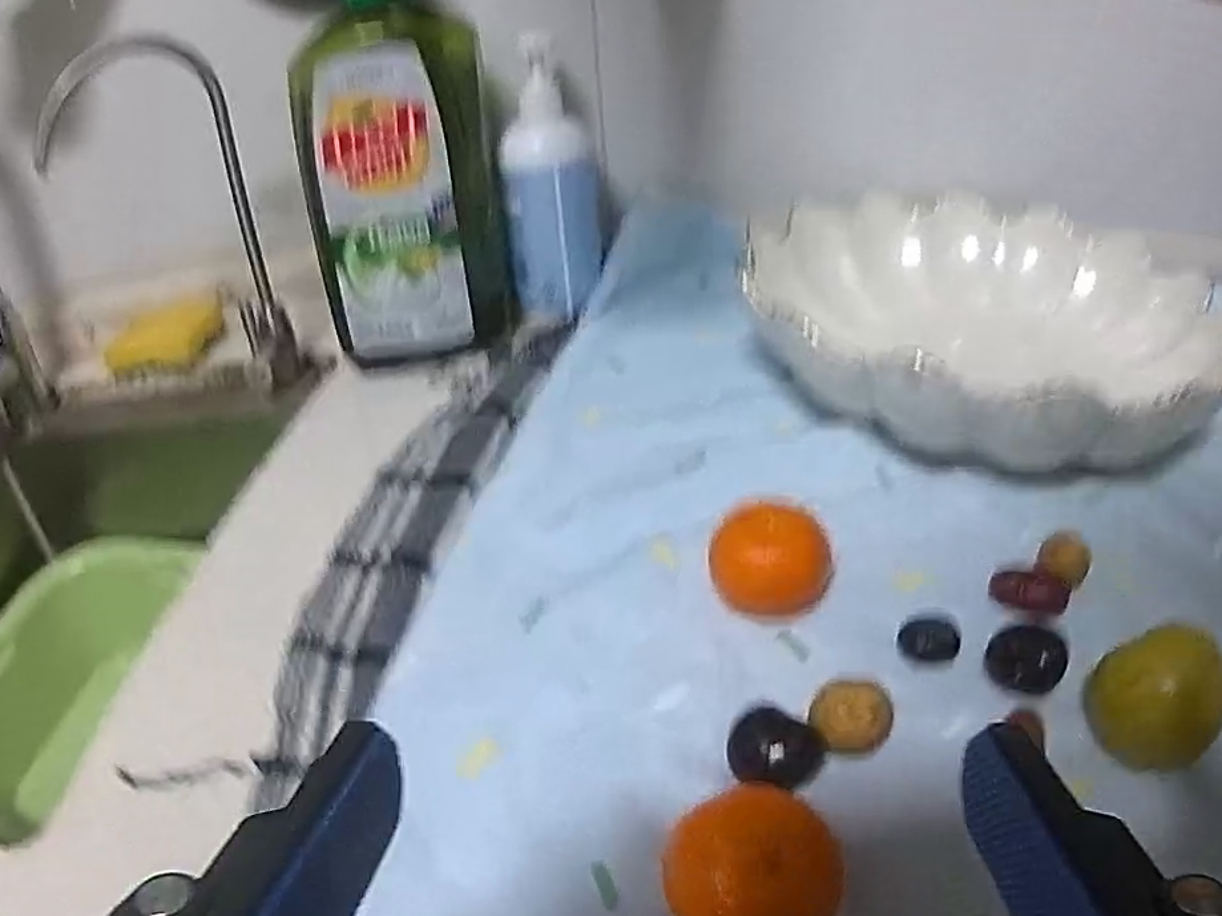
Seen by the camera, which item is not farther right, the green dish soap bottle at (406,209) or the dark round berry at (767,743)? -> the green dish soap bottle
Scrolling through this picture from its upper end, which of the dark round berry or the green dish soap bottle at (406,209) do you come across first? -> the green dish soap bottle
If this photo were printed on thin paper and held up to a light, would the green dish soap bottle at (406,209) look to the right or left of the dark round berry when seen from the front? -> left
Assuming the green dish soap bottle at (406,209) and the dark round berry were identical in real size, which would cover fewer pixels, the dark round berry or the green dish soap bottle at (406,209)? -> the green dish soap bottle
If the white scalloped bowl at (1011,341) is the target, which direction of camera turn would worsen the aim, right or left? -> left
